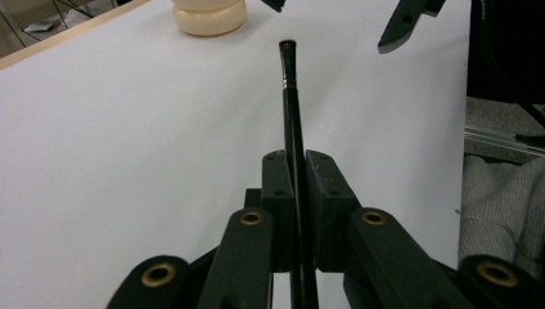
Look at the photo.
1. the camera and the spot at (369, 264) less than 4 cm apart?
Nope
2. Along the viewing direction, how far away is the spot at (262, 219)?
6.8 cm
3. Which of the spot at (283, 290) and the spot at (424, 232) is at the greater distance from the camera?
The spot at (424, 232)
